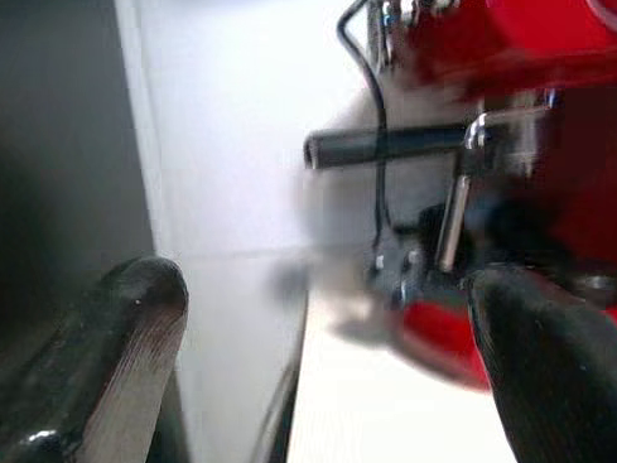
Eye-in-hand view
(1) If I'm looking through this camera, how far away is pixel (220, 371) in centimeters? Just the number.
Solution: 56.5
(2) What's the additional depth of pixel (136, 211) compared with pixel (121, 310) in centimeters? Just the number.
Solution: 37.1
(3) Estimate the distance that separates pixel (599, 437) and pixel (136, 211). Use centimeters. Just the number.
Solution: 42.5
(4) Can you tell me which is farther away, pixel (230, 81) or pixel (95, 387)?
Solution: pixel (230, 81)
(5) does the camera sit more than 4 centimeters from pixel (546, 293)
(Y/N)
Solution: Y
(6) Find the real distance, not the image one, between pixel (95, 387) and pixel (230, 81). Use centimeters. Just the number.
Solution: 47.6
(7) Distance of pixel (599, 437) from the lens in centimeters? Just the number.
Solution: 6.4
